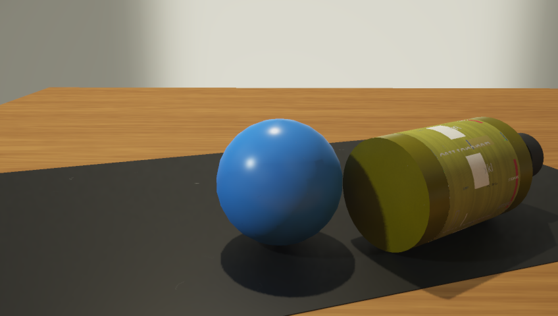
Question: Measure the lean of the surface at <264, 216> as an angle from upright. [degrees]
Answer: 13

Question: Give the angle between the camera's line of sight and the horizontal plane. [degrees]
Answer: 16

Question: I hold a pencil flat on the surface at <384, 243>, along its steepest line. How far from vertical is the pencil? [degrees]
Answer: 0

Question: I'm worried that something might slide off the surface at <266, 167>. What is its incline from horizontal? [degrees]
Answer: 63

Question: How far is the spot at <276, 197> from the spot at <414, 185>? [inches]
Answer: 2.6

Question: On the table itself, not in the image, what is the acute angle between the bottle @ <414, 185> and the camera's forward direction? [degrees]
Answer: 54

